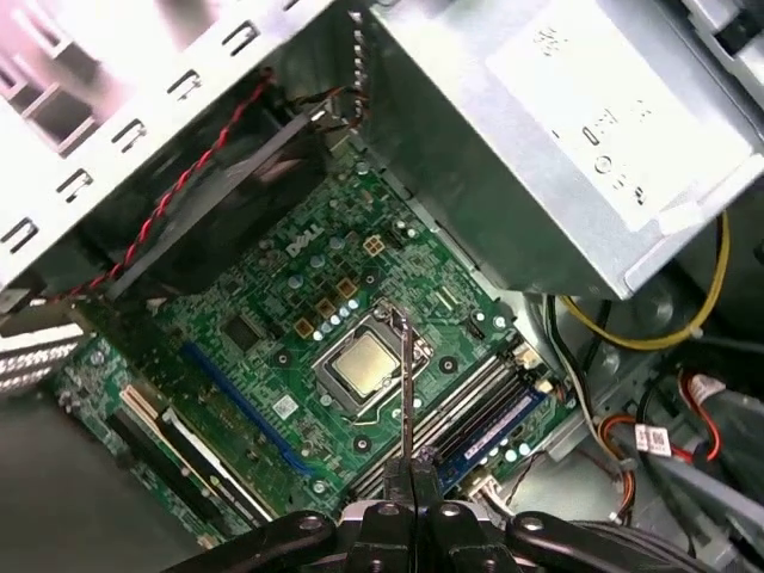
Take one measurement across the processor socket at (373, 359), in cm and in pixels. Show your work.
True size ≈ 5.8 cm
Edge pixels: (333, 398), (400, 334)
Size in pixels = √((400 - 333)² + (398 - 334)²) = 93 px
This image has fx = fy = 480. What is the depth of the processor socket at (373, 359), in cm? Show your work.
Depth = focal length · true size / size in pixels = 480 · 5.8 / 93 = 29.9 cm
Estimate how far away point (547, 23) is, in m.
0.162
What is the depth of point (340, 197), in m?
0.302
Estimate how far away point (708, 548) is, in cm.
27.7
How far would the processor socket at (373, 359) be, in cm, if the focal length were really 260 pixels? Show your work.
Depth = focal length · true size / size in pixels = 260 · 5.8 / 93 = 16.2 cm
